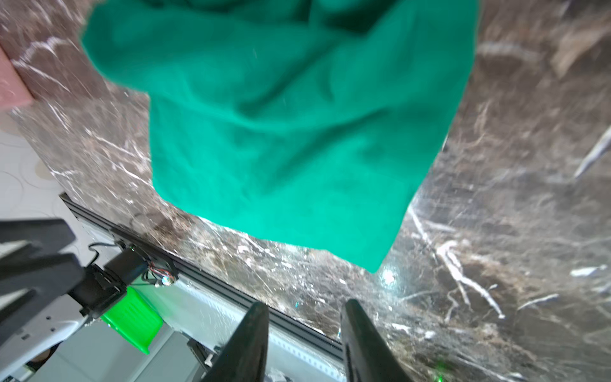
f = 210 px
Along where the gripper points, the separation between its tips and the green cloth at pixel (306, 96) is 3.6 cm.
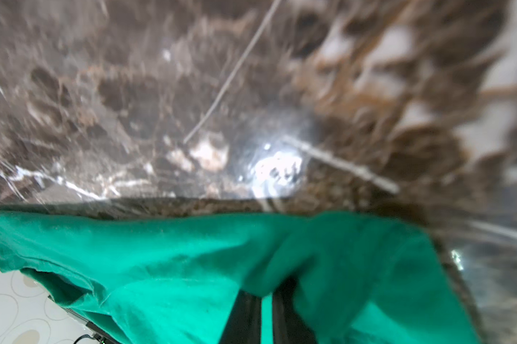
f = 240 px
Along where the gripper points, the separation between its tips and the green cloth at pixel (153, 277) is 3.4 cm.
